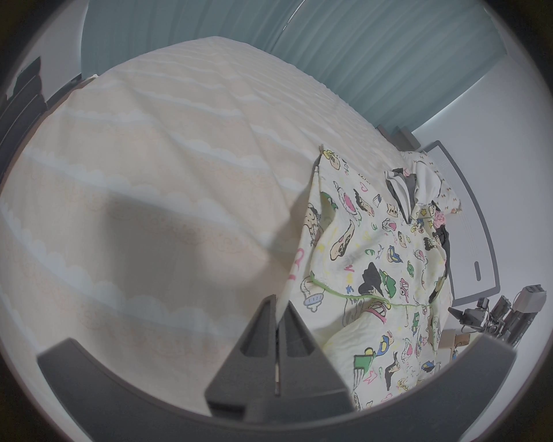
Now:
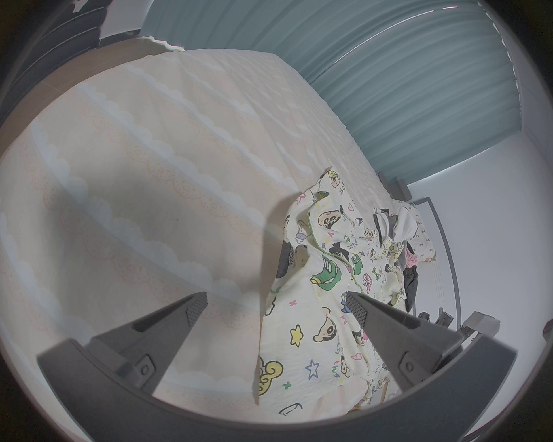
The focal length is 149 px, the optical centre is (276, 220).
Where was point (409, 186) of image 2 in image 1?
[413, 132]
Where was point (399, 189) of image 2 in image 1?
[404, 138]
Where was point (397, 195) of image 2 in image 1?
[404, 145]
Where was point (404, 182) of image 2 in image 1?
[408, 129]
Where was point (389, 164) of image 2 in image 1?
[386, 114]
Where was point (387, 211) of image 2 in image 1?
[401, 171]
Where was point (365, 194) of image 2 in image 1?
[370, 157]
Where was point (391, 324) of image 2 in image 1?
on the gripper
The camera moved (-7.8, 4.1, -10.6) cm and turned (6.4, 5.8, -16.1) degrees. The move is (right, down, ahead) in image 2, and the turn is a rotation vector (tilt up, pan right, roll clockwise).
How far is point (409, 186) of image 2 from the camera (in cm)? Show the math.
In image 1: (413, 132)
Lens distortion: too large to triangulate
Depth ≈ 150.8 cm
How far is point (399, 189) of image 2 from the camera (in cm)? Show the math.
In image 1: (404, 138)
Lens distortion: too large to triangulate
Depth ≈ 153.4 cm
